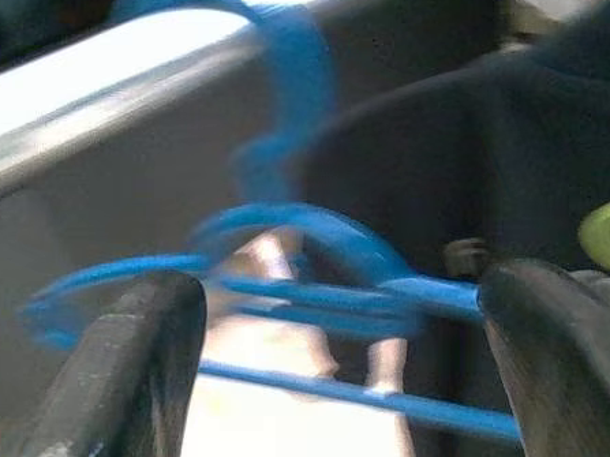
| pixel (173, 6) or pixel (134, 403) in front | pixel (134, 403) |
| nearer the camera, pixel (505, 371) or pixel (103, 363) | pixel (103, 363) |
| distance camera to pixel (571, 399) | 2.7 inches |
